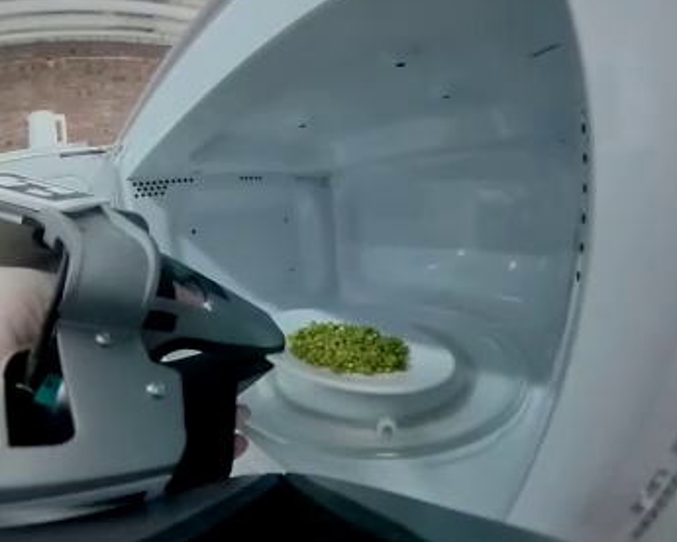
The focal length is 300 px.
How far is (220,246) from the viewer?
26.8 centimetres

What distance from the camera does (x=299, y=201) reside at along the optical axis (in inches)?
13.14

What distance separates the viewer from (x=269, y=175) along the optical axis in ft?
0.967

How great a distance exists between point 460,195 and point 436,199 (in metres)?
0.024

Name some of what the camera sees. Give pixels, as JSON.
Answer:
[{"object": "turntable", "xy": [491, 417]}, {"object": "white plate", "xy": [422, 366]}]

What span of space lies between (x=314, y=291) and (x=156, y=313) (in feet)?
0.871

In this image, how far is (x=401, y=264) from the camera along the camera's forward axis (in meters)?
0.342

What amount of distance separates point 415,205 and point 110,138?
2126mm

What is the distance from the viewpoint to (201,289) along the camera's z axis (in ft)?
0.401

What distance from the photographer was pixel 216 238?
26.3 cm

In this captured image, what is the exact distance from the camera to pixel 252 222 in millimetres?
292

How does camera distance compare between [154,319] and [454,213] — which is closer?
[154,319]

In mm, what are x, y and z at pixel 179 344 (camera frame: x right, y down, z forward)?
(-66, 29, 109)

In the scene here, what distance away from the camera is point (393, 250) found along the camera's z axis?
34.5 cm

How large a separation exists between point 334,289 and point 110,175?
0.274 m

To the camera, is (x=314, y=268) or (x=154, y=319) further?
(x=314, y=268)

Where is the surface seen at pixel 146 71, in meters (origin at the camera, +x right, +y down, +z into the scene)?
(-1.258, -1.476, 1.669)

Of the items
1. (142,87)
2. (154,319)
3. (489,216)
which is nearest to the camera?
(154,319)
